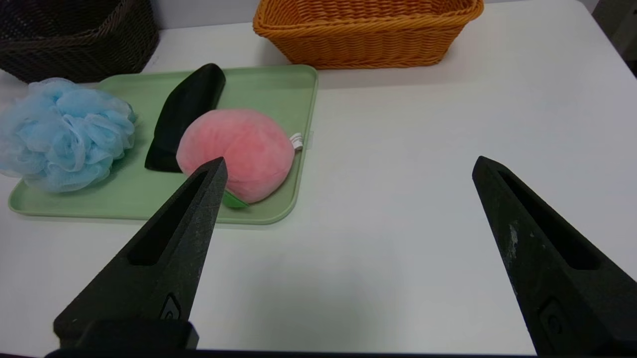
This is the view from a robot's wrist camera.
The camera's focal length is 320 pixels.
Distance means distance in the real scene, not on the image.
The point at [392, 154] and the point at [291, 149] sit about 0.117 m from each other.
The point at [41, 166] and the point at [563, 333] sit about 0.456 m from each other.
The point at [71, 213] and the point at [574, 202] sit about 0.551 m from each other.
In this photo, of the point at [574, 202] and the point at [71, 213], the one closer to the camera is the point at [574, 202].
The estimated depth of the point at [41, 166] from the camera is 0.348 m.
The point at [392, 154] appears at a camera distance of 0.373 m.
The point at [612, 99] is at a depth of 0.374 m.
The camera is separated from the point at [563, 333] by 0.070 m.
